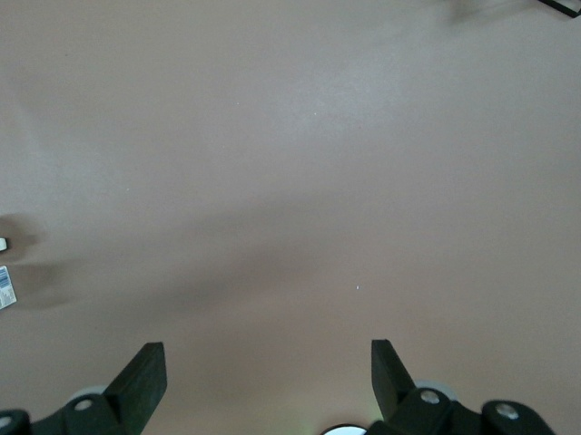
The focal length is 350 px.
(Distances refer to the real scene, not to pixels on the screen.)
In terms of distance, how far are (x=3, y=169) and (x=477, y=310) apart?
2.891 ft

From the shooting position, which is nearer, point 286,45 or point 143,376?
point 143,376

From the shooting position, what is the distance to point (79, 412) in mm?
100

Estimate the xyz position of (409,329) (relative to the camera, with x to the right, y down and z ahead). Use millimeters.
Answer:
(218, 206, 652)

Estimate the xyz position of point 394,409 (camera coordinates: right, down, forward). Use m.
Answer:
(0.033, 0.063, 0.114)

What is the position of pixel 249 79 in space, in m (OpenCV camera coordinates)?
(-0.071, -0.226, 0.567)

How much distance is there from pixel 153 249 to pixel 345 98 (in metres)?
0.424

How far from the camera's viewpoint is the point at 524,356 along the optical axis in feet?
2.165

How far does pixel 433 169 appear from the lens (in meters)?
0.592

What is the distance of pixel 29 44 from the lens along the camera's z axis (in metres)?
0.560

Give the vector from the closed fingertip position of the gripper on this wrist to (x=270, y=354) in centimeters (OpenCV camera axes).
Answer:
(-3.3, 20.0, 50.5)

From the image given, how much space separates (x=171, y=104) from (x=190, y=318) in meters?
0.384

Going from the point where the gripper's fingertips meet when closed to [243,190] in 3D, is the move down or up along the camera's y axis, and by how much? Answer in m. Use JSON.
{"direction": "up", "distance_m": 0.108}

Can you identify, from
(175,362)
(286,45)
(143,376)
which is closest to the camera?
(143,376)

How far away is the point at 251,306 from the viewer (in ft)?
2.130

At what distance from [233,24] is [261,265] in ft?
1.312

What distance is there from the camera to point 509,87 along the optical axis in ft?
1.844

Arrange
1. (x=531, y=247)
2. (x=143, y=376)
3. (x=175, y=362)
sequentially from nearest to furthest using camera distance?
(x=143, y=376), (x=531, y=247), (x=175, y=362)

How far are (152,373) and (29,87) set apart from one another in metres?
0.642

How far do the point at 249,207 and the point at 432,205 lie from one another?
0.317 metres

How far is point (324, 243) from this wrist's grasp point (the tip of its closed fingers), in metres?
0.463

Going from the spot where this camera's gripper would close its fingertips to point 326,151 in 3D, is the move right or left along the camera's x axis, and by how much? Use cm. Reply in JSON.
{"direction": "right", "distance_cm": 6.7}

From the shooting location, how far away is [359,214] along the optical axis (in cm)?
61.0

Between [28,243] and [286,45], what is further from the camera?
[28,243]

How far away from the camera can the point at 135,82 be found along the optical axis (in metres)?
0.571

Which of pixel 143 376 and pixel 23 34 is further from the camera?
pixel 23 34

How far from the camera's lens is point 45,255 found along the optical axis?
2.081 ft
